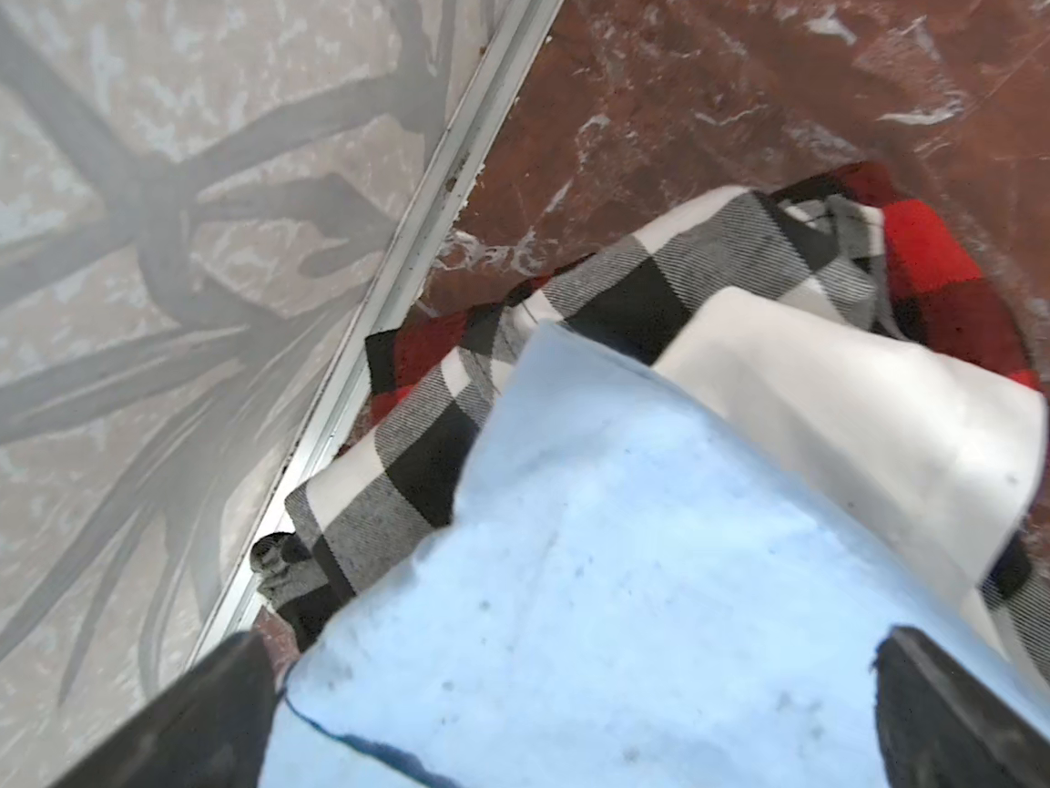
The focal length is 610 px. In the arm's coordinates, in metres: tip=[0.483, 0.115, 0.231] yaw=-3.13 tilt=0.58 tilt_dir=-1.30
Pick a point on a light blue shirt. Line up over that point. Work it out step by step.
Light blue shirt: pixel (603, 576)
Going straight down, the gripper lands at: (606, 567)
Error right in the image ≈ -0.001 m
Error up in the image ≈ -0.003 m
Image right, in the arm's axes = (cos(yaw), sin(yaw)) = (cos(-3.13), sin(-3.13)) = (-1.000, -0.012)
Image up, in the arm's axes = (-sin(yaw), cos(yaw)) = (0.012, -1.000)
Move = error right × image right + error up × image up = -0.001 × (-1.000, -0.012) + (-0.003) × (0.012, -1.000) = (0.001, 0.003) m
Goal = tip + move = (0.483, 0.115) + (0.001, 0.003) = (0.484, 0.118) m
Length of the move = √(0.001² + 0.003²) = 0.003 m
Already lined up (within 0.02 m)? 0.003 < 0.02, so yes
